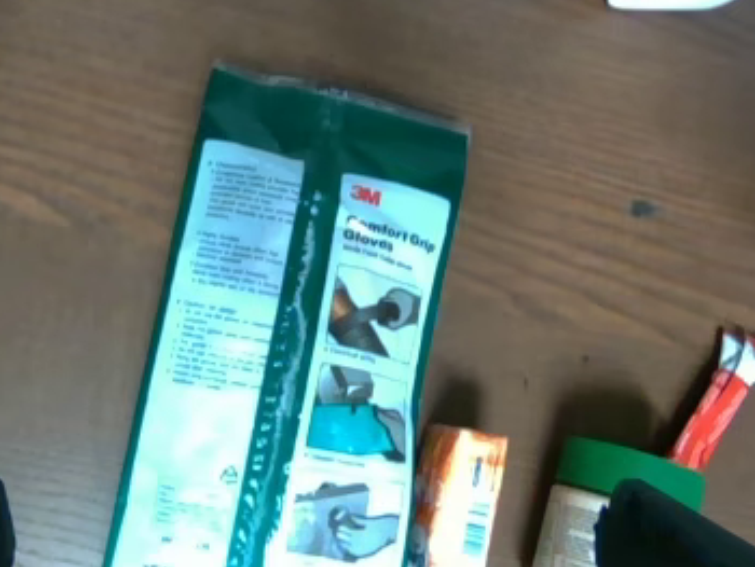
Q1. Pushing the green glove package rightward: does that bring it nearer the image centre?
A1. Yes

Q2. Which way does the green glove package travel if it's shoved inward, toward the photo's middle, right or left?
A2. Right

